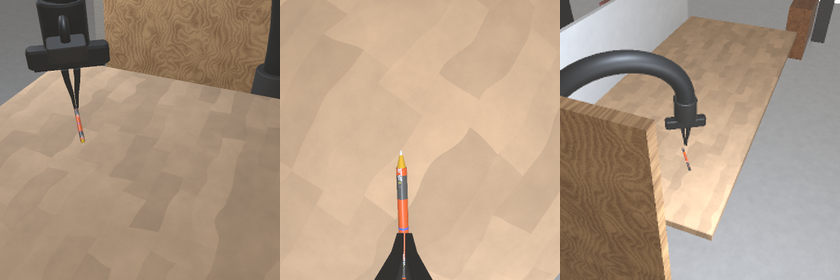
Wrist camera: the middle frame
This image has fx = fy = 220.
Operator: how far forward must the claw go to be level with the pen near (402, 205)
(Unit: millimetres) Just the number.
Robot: 45
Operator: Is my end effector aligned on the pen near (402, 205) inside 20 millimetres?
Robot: Yes
